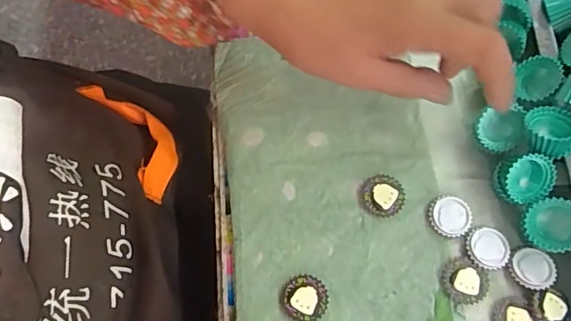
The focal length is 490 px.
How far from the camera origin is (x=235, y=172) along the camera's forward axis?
33.4 centimetres

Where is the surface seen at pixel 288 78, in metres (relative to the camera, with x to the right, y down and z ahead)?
(0.002, -0.060, 0.355)

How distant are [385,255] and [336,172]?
64mm

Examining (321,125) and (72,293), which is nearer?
(72,293)

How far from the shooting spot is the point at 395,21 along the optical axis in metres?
0.260

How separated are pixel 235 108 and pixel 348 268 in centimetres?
13.6

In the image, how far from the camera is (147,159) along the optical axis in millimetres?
379

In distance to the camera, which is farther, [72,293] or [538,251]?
[538,251]

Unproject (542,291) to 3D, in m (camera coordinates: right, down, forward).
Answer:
(0.159, 0.081, 0.299)

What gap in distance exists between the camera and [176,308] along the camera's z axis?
0.354m

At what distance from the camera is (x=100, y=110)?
0.397 meters

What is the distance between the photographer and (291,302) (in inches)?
11.84

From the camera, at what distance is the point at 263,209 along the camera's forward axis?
325mm

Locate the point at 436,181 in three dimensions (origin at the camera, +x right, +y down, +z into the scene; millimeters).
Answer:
(103, 14, 330)

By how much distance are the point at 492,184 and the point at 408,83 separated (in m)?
0.099

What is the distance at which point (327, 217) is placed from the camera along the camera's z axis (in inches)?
12.77

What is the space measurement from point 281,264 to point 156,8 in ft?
0.579

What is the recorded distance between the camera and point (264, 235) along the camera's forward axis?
32.0 centimetres

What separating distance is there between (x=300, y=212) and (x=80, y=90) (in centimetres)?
22.1

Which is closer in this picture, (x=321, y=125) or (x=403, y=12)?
(x=403, y=12)

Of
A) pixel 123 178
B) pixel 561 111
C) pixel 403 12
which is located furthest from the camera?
pixel 123 178

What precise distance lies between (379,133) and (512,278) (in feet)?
0.414

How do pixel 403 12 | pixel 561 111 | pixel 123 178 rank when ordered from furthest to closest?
pixel 123 178 > pixel 561 111 > pixel 403 12
